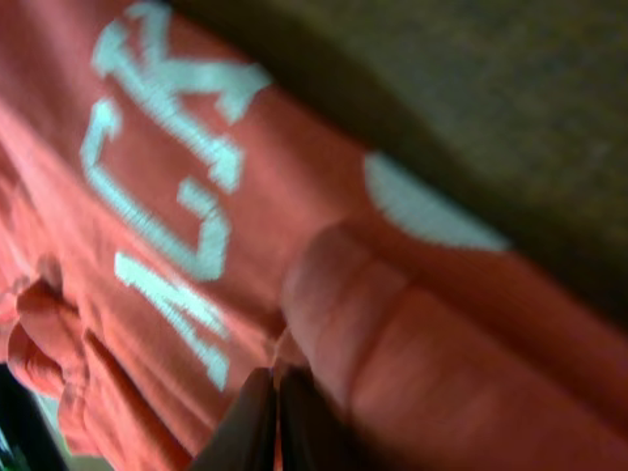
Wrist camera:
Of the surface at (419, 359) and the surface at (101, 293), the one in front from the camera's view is the surface at (419, 359).
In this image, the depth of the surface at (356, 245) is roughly 68 millimeters.
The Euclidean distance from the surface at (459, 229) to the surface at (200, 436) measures 91 millimeters.
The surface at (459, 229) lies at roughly 64 millimeters from the camera.
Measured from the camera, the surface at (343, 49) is 73 millimeters away.
